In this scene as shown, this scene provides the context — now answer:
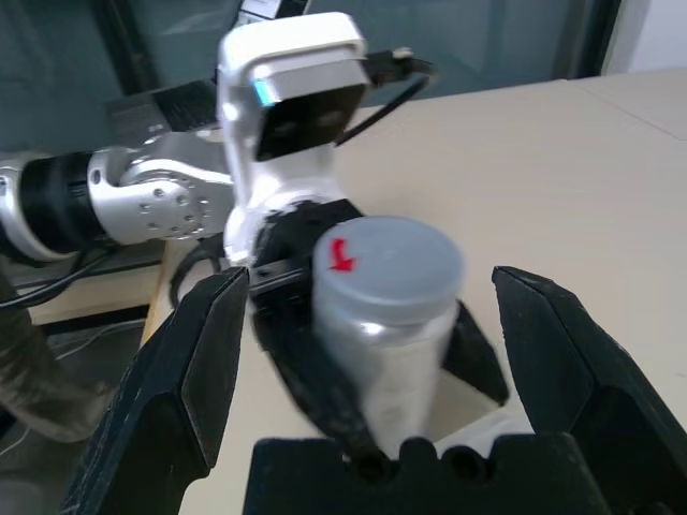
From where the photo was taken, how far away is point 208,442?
0.09 metres

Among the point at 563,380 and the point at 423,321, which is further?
the point at 423,321

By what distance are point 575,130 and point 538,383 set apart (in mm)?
592

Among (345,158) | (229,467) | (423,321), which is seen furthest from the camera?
(345,158)

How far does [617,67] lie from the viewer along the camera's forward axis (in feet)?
4.34

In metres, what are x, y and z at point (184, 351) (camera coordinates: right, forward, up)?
(-0.031, 0.084, -0.019)

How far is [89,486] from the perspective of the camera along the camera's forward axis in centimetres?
6.1

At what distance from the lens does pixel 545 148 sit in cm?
54.6

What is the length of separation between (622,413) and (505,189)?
43.9 cm

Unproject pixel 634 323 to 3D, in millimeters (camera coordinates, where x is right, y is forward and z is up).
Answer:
(218, 308, -49)

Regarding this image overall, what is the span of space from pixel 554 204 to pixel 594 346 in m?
0.41

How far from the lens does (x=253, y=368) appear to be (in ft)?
1.03

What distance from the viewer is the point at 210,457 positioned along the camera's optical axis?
3.43 inches

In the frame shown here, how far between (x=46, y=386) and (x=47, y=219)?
61.7 centimetres

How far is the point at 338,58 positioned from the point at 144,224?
0.601ft

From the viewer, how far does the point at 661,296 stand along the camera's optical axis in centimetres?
32.6

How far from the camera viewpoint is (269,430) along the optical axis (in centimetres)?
27.3

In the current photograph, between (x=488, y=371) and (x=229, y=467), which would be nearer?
(x=488, y=371)

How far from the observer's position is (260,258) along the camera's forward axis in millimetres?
204

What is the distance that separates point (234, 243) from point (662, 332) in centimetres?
30.2

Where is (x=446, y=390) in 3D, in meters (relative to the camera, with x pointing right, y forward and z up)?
(0.072, 0.280, -0.088)

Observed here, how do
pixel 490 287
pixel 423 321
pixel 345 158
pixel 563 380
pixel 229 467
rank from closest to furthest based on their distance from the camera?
pixel 563 380
pixel 423 321
pixel 229 467
pixel 490 287
pixel 345 158

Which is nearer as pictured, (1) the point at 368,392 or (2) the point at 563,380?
(2) the point at 563,380
